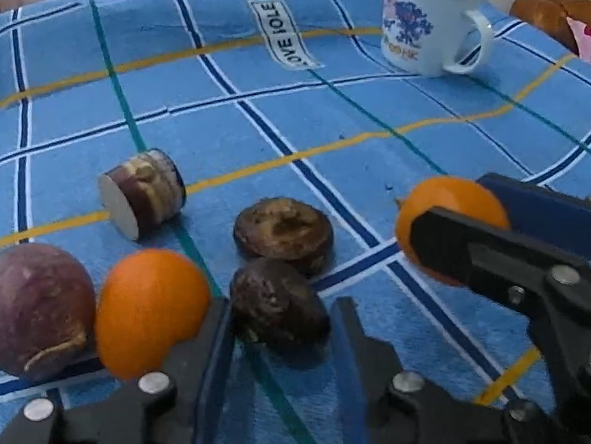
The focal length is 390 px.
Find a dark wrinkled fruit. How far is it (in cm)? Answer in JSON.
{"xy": [277, 308], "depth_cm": 11.5}
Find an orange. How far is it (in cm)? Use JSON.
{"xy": [153, 299], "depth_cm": 10.8}
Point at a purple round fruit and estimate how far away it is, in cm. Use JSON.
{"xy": [33, 297], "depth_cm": 10.1}
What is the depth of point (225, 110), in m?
0.256
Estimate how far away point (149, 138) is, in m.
0.230
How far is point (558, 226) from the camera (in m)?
0.108
